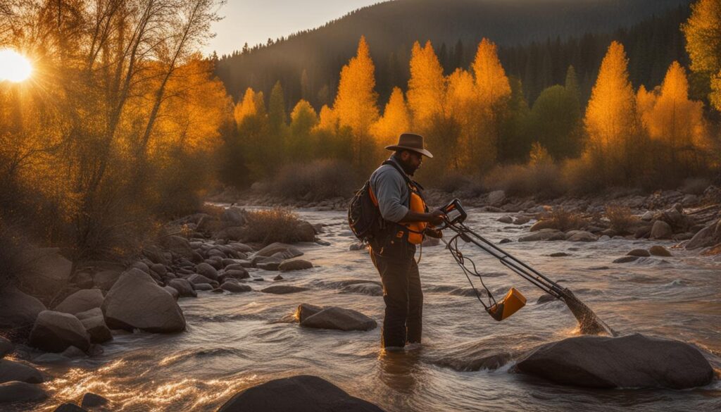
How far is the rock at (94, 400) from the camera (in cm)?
493.4
